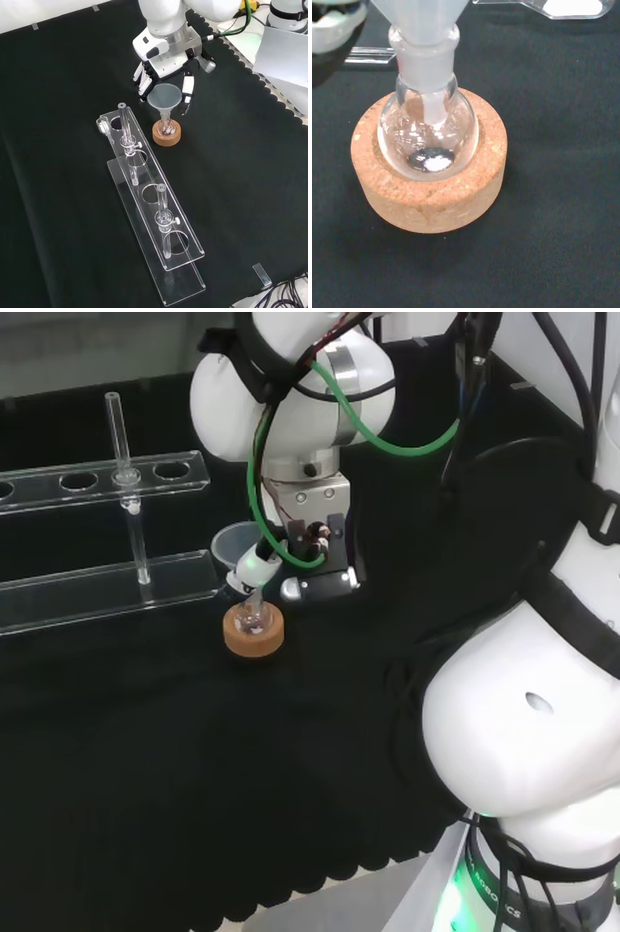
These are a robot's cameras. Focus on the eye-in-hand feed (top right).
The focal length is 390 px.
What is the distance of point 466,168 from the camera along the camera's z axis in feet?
0.601

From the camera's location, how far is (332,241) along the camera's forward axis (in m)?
0.192

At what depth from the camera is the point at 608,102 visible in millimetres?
252

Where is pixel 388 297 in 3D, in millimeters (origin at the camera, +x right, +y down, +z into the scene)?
(-35, 65, 176)

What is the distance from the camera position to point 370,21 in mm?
296

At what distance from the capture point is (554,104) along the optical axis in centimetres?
25.0

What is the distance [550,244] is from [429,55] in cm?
10.8

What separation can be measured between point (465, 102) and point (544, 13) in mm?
157

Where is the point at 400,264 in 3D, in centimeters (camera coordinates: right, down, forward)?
(-3.1, 5.3, 18.5)

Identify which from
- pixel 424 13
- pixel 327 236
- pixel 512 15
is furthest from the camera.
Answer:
pixel 512 15

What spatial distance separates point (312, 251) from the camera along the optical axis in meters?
0.189

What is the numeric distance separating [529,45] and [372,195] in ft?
0.550

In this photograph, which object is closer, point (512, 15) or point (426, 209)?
point (426, 209)

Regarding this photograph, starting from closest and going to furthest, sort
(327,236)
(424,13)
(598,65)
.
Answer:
1. (424,13)
2. (327,236)
3. (598,65)

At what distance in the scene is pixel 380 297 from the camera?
176 mm

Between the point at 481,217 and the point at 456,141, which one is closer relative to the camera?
the point at 456,141

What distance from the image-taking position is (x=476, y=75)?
0.265 meters

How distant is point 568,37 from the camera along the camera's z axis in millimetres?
290

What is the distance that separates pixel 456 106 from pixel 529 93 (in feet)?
0.303

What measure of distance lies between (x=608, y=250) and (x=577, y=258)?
1.6 cm

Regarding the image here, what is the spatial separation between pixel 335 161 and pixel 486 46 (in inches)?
5.35

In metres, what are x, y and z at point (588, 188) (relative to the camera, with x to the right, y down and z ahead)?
(0.065, 0.018, 0.213)
